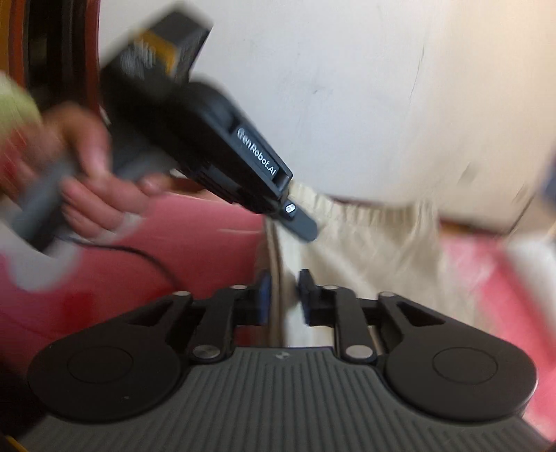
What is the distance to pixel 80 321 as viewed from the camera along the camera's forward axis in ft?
0.525

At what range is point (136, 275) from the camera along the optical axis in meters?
0.210

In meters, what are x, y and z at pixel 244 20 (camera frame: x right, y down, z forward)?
(-0.130, -0.685, 0.692)

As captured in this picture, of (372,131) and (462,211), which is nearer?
(372,131)

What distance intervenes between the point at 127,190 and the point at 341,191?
1041 mm

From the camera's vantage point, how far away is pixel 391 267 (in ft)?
0.635

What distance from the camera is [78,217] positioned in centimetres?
12.1

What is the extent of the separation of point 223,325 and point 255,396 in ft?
0.093

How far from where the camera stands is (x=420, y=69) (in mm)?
744

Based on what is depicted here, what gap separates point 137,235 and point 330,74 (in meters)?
0.837

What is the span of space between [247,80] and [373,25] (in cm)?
49.9

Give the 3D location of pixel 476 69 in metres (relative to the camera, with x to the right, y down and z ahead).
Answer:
(0.779, -0.605, 0.686)

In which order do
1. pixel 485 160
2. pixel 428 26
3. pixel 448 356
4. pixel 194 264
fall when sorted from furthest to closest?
pixel 485 160 > pixel 428 26 > pixel 194 264 > pixel 448 356

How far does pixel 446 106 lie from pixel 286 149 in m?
0.692

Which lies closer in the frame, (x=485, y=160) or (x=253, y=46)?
(x=253, y=46)

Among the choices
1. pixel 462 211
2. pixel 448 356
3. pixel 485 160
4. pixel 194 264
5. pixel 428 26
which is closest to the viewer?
pixel 448 356

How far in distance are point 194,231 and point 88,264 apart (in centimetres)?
12.3

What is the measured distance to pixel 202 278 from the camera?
0.733 ft

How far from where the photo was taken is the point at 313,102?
877mm

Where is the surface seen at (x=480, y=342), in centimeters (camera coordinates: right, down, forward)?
(5.6, 3.5, 5.1)

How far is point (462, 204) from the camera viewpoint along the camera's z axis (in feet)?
3.611

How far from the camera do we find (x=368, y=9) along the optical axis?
0.633 meters

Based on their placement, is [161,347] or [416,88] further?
[416,88]
